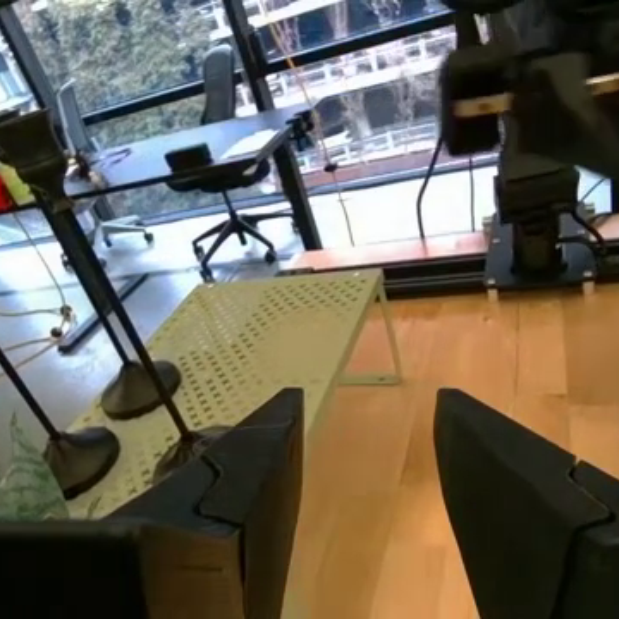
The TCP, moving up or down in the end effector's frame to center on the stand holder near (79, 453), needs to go 173 mm down.
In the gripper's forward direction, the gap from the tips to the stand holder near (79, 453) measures 243 mm.
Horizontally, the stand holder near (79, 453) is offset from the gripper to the left.
